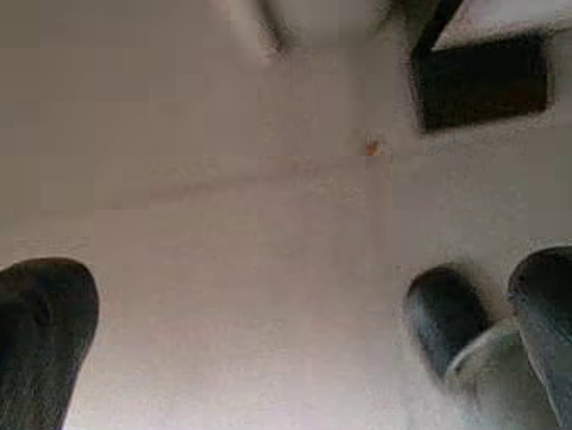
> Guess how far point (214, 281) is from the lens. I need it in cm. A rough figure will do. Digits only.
62
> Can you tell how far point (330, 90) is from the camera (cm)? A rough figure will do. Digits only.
61
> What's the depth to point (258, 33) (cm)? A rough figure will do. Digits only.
51
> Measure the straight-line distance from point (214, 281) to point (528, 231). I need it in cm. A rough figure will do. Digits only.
28
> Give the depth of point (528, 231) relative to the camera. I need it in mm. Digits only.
608
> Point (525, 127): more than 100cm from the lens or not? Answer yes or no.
no
